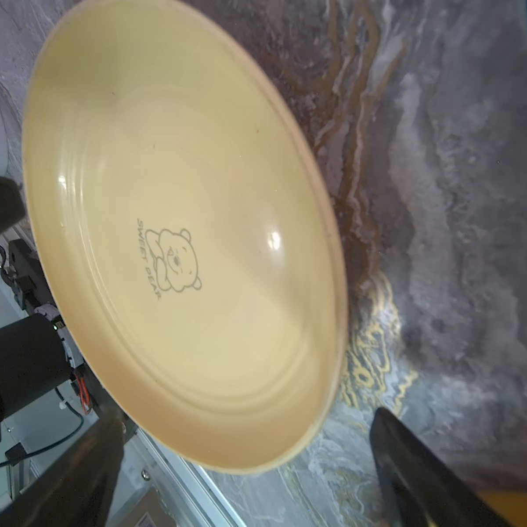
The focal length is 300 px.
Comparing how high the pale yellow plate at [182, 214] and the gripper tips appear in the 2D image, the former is higher.
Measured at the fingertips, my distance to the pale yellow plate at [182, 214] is 4in.
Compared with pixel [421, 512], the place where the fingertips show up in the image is higher.
